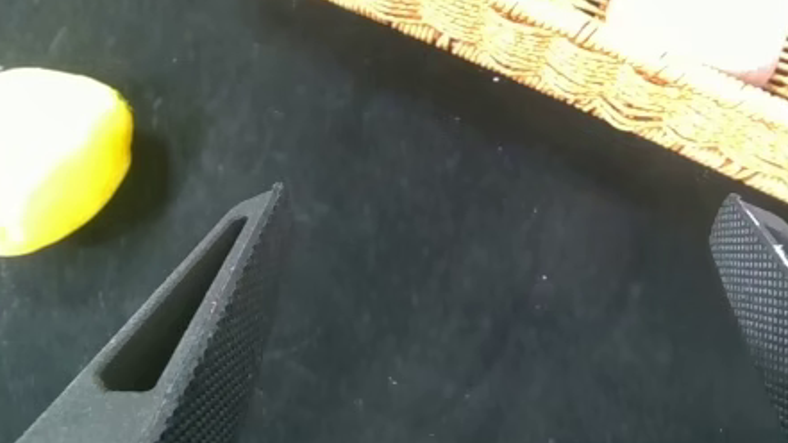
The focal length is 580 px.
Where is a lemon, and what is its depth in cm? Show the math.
Position in the image: (11, 152)
Edges: (11, 70), (11, 254)
Size in the image = 254 − 70 = 184 px
Actual size ≈ 7.4 cm
Depth = focal length × actual size / size in the image = 580 × 7.4 / 184 = 23.3 cm
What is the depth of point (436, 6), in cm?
22.9
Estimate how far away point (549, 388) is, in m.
0.239
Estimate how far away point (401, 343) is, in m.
0.245
